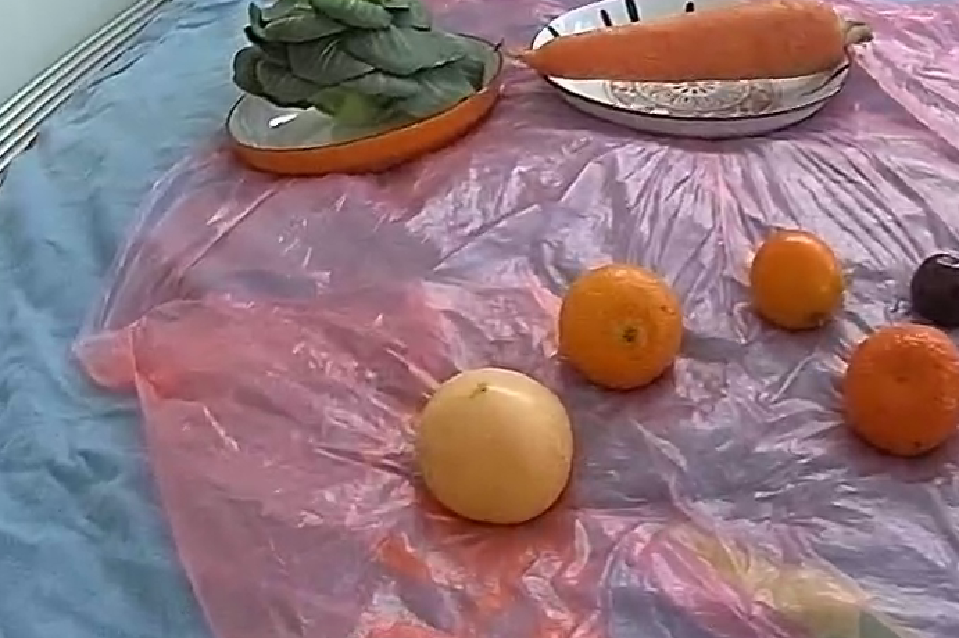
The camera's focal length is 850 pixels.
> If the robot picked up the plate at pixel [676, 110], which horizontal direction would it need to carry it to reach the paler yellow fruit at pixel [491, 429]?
left
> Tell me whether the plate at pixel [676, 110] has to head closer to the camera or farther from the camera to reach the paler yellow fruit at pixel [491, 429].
closer
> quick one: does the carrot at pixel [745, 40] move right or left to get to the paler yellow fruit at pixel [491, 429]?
left
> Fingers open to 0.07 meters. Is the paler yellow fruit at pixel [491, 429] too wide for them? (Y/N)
N
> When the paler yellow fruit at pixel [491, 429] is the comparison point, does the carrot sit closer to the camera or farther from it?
farther
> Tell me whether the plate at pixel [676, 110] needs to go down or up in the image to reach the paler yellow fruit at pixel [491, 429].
down
